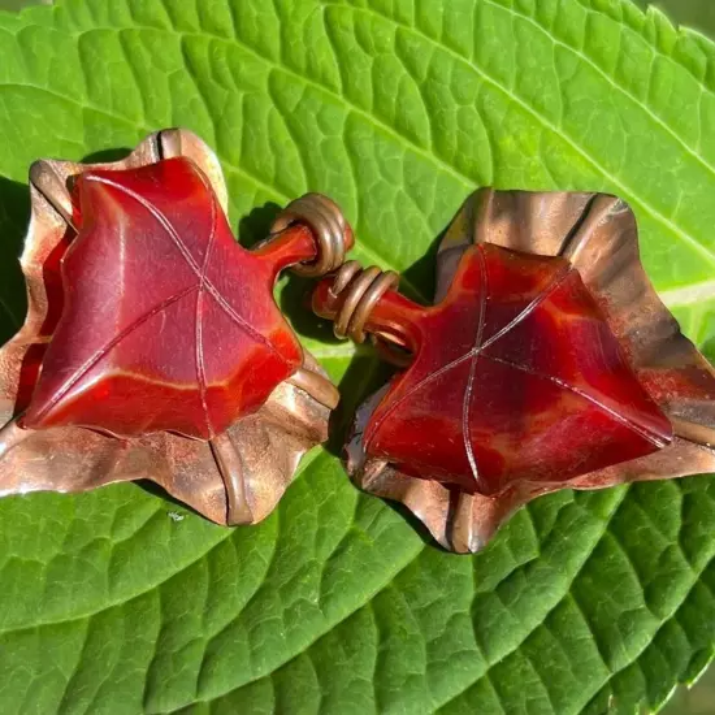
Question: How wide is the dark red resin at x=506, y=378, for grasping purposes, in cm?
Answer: roughly 2.8 cm

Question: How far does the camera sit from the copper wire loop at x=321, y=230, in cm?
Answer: 19.2 cm from the camera.

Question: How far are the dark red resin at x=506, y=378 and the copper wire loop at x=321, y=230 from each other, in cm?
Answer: The distance is about 2.8 cm.

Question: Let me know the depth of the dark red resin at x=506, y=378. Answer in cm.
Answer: Somewhere near 18.5 cm.

